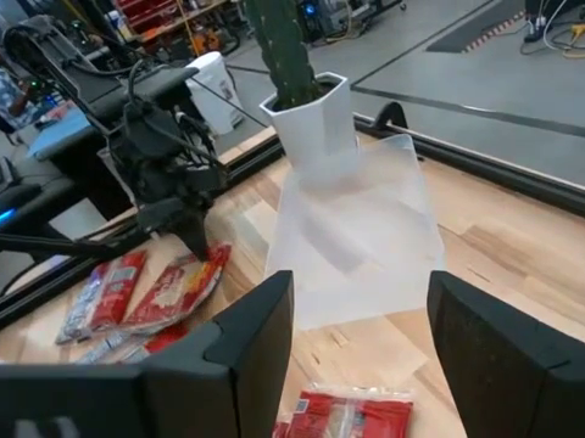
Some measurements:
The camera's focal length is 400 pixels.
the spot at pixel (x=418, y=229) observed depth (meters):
0.48
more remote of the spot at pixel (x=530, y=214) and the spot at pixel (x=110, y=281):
spot at pixel (x=110, y=281)
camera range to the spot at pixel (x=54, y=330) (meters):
0.64
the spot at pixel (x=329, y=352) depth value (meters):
0.40
